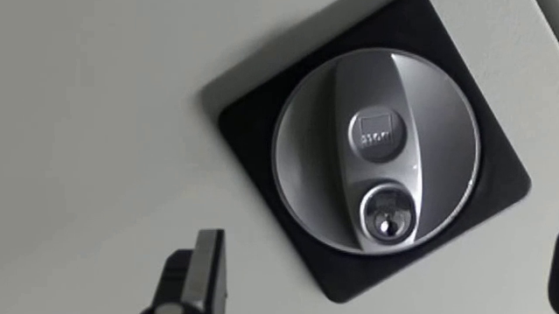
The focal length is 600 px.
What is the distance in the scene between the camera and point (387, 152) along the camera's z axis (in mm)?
207

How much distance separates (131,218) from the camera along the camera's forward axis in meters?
0.222

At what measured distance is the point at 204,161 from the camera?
220 millimetres

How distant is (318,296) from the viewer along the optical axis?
22.9cm

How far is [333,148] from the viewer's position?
0.212m

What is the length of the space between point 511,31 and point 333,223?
0.304ft

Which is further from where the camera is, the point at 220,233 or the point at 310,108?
the point at 310,108

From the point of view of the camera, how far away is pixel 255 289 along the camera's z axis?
0.228 metres

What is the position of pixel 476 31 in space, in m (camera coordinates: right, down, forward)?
(0.070, -0.044, 0.215)

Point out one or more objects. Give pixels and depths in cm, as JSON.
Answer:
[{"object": "square black plate", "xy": [251, 124], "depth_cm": 21.7}, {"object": "keyhole", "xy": [388, 224], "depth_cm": 21.0}, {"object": "round silver knob", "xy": [376, 152], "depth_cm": 20.7}]

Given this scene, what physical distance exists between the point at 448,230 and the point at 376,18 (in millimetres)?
81

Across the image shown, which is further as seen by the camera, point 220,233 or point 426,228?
point 426,228

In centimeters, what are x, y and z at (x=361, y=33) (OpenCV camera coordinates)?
(2.9, -4.3, 21.2)

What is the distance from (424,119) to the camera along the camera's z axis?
0.696 ft

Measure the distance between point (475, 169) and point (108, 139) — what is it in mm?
134

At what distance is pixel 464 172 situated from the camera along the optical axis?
217mm

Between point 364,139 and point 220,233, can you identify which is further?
point 364,139

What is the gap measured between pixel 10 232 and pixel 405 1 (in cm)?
16.6
